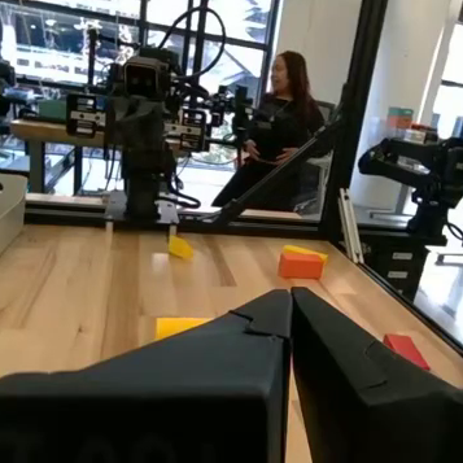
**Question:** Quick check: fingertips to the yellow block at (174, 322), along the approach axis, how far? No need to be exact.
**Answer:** The forward distance from the fingertips along the gripper's pointing direction to the yellow block at (174, 322) is 0.27 m.

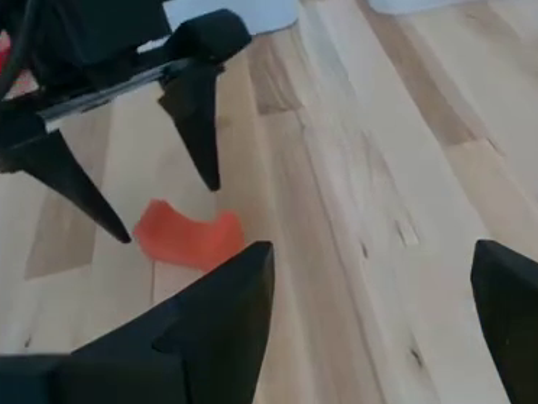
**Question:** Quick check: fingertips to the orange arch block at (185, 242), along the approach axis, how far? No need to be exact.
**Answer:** The forward distance from the fingertips along the gripper's pointing direction to the orange arch block at (185, 242) is 0.17 m.

